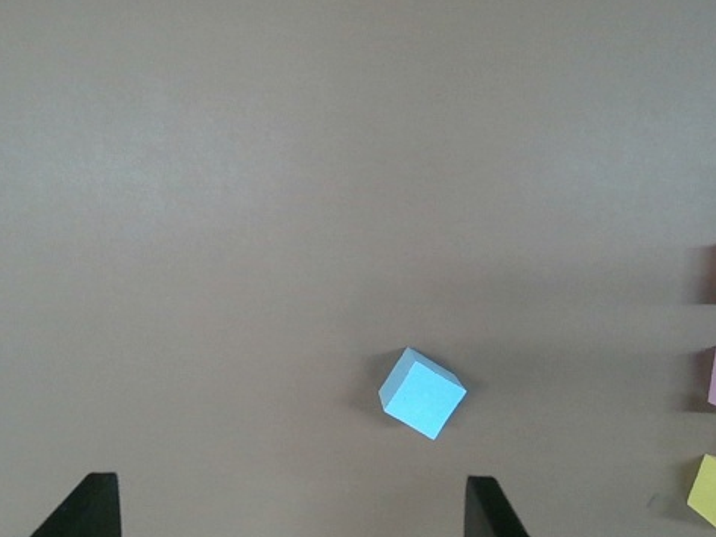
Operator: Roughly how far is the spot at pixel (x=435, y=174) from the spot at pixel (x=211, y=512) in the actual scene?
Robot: 444 mm.
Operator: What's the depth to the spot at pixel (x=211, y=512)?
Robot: 640 mm.
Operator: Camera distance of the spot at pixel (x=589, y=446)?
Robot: 650 mm.
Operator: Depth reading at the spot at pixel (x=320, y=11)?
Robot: 599 mm.
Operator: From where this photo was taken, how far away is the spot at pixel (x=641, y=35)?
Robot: 614 mm.
